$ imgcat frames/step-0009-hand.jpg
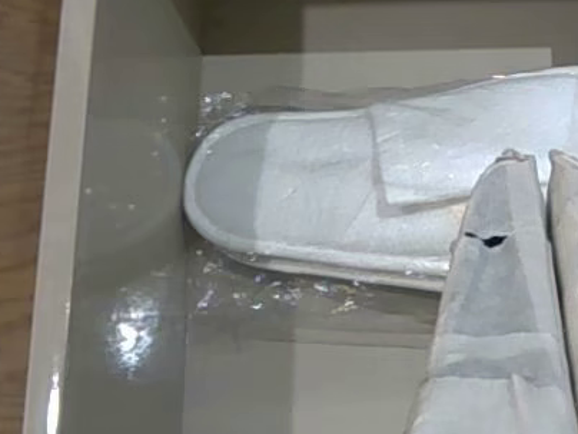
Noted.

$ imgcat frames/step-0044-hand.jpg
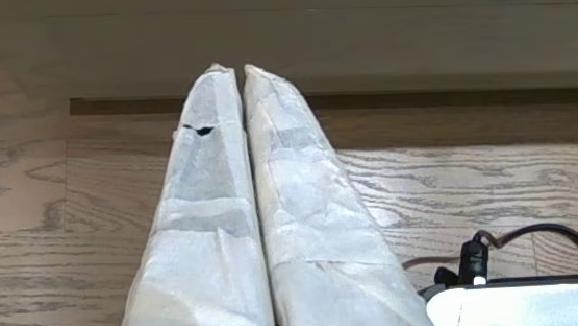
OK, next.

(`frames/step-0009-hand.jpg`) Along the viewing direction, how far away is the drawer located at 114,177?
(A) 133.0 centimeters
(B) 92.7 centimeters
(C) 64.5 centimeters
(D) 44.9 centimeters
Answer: (D) 44.9 centimeters
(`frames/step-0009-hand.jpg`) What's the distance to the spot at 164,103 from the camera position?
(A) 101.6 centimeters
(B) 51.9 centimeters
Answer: (B) 51.9 centimeters
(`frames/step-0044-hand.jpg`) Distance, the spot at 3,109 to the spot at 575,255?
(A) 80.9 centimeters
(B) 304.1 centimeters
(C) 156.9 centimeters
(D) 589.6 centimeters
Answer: (A) 80.9 centimeters
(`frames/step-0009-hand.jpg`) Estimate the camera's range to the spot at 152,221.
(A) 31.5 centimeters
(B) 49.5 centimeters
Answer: (B) 49.5 centimeters
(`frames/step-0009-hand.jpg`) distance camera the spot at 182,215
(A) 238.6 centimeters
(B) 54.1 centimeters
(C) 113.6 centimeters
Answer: (B) 54.1 centimeters
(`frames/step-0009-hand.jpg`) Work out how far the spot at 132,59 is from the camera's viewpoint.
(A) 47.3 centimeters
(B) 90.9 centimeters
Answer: (A) 47.3 centimeters
